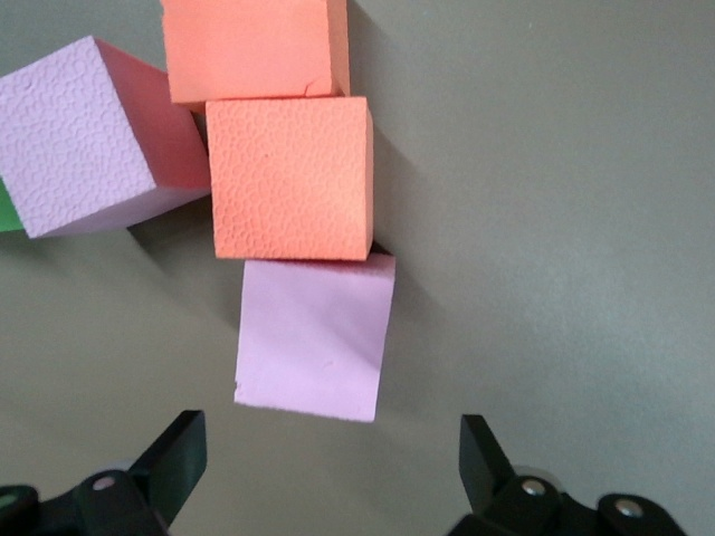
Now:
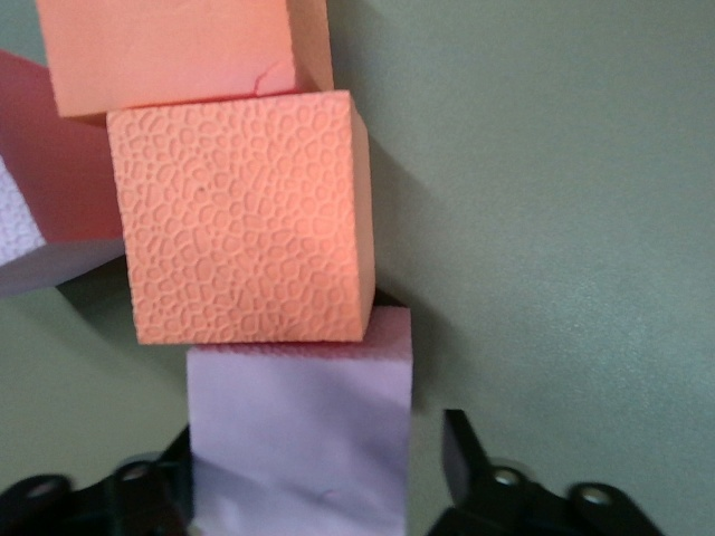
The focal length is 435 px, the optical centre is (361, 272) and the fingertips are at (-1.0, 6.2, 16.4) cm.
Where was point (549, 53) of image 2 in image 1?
[507, 71]
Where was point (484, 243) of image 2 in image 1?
[454, 209]
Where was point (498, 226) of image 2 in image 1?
[465, 196]
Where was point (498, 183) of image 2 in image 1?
[466, 164]
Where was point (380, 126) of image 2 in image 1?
[382, 118]
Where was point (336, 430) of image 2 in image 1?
[339, 319]
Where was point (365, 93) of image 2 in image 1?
[373, 93]
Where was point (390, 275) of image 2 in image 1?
[383, 230]
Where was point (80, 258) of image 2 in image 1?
[160, 203]
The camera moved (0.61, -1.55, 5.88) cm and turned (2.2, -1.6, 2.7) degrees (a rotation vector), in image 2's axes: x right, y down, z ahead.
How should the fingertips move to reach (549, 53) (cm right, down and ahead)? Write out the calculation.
In image 1: (507, 71)
Lens distortion: small
With the camera's turn undone = (507, 71) rotated by (-2.2, 1.6, -2.7) degrees = (509, 82)
Shift in x = 509 − 549 = -40 px
Pixels from centre = 509 − 361 = 148 px
Depth = (focal length × move right − pixels from centre × move ahead) / shift = (435 × 0.61 − 148 × 5.88) / (-40) = (265.35 − 870.24) / (-40) = -604.89 / (-40) = 15.1 cm
Right of the camera = (x − centre x) × depth / focal length = (549 − 361) × 15.1 / 435 = 6.5 cm
Down from the camera = (y − centre y) × depth / focal length = (53 − 272) × 15.1 / 435 = -7.6 cm
Offset = (right, down, depth) − fingertips = (6.5, -7.6, 15.1) − (-1.0, 6.2, 16.4) = (7.5, -13.8, -1.3) cm
Between the fingers? no
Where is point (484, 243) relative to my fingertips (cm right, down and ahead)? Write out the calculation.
In image 1: (454, 209)
Lens distortion: small
With the camera's turn undone = (454, 209) rotated by (-2.2, 1.6, -2.7) degrees = (464, 221)
Shift in y = 221 − 243 = -22 px
Pixels from centre = 221 − 272 = -51 px
Depth = (focal length × move down − pixels from centre × move ahead) / shift = (435 × (-1.55) − (-51) × 5.88) / (-22) = (-674.25 − (-299.88)) / (-22) = -374.37 / (-22) = 17.0 cm
Right of the camera = (x − centre x) × depth / focal length = (484 − 361) × 17.0 / 435 = 4.8 cm
Down from the camera = (y − centre y) × depth / focal length = (243 − 272) × 17.0 / 435 = -1.1 cm
Offset = (right, down, depth) − fingertips = (4.8, -1.1, 17.0) − (-1.0, 6.2, 16.4) = (5.8, -7.3, 0.6) cm
Between the fingers? no
